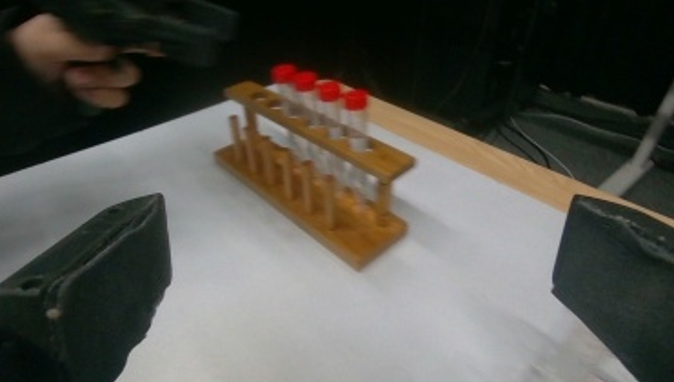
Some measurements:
> Say the depth of the spot at pixel (322, 230). Reply in plain English.
Close to 14.2 in.
> what is distance between the spot at pixel (413, 344) and the spot at pixel (453, 144)
Reply in plain English.
It comes to 12.9 in.
> In this photo, does the spot at pixel (607, 51) lie less than 50 in from the point the shot was taken from? Reply YES or NO.
NO
> Depth-wise, the spot at pixel (220, 299) or the spot at pixel (453, 144): which comes first? Reply in plain English.
That would be the spot at pixel (220, 299).
> I'm wondering how far the spot at pixel (607, 51) is from the spot at pixel (358, 159). Reply in plain English.
It comes to 79.2 in.
> Which of the two, the spot at pixel (358, 159) or the spot at pixel (505, 11), is further from the camera? Reply in plain English.
The spot at pixel (505, 11), I'd say.
> In the actual world, the spot at pixel (505, 11) is how far from the spot at pixel (220, 299)? Reply in plain English.
Estimated: 56.7 in.
> From this vantage point, how far off is the spot at pixel (413, 344)? Reply in plain English.
Depth: 11.3 in.
